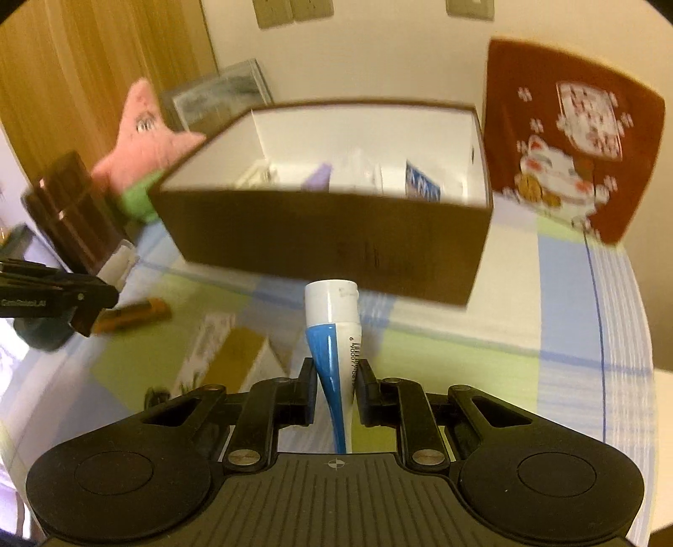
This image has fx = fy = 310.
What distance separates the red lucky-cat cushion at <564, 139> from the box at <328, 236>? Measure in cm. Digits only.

31.0

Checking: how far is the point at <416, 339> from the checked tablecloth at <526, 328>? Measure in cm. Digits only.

11.1

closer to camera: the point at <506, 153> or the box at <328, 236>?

box at <328, 236>

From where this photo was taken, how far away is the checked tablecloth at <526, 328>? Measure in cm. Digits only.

26.0

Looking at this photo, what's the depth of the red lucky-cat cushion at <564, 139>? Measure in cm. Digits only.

27.0

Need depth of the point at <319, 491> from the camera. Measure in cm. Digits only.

4.8

